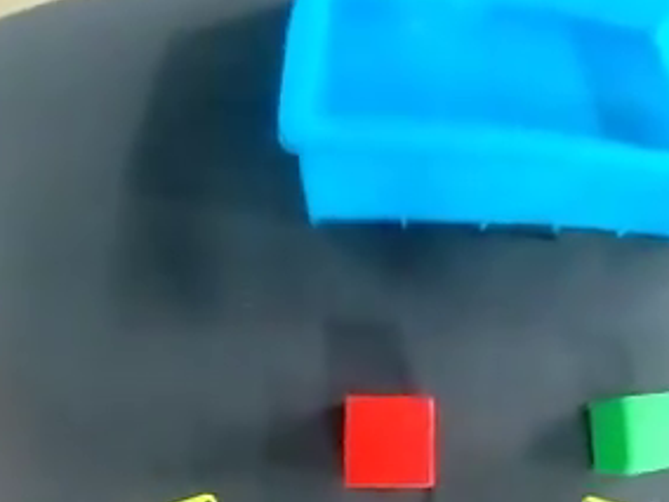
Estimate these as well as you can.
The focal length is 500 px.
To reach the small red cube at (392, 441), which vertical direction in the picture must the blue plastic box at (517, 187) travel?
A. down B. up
A.
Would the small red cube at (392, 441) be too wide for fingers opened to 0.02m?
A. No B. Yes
B.
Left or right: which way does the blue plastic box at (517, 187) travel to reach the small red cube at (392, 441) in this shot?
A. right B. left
B.
